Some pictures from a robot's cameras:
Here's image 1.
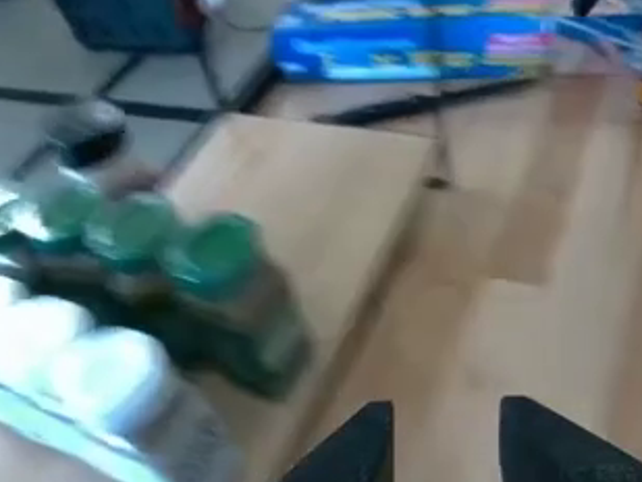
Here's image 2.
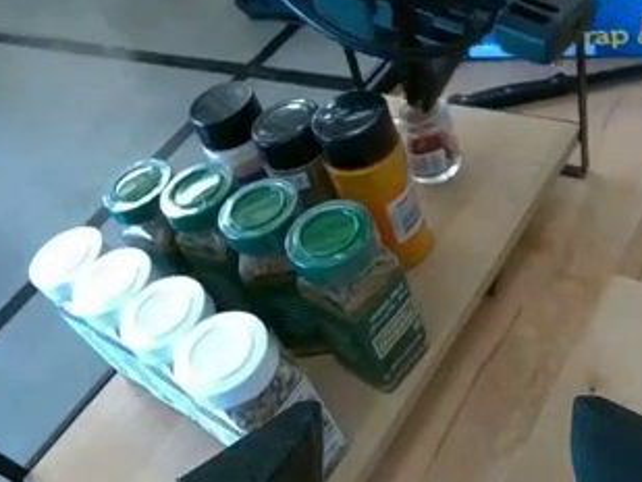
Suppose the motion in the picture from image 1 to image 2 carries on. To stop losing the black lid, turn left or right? right
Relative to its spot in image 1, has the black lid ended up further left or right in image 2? right
